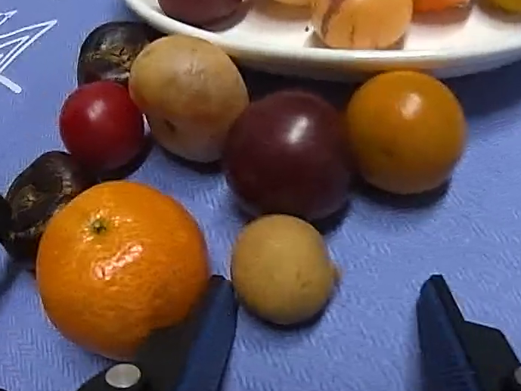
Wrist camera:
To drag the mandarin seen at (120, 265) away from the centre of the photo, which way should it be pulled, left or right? Left
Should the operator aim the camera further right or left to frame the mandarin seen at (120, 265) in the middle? Left
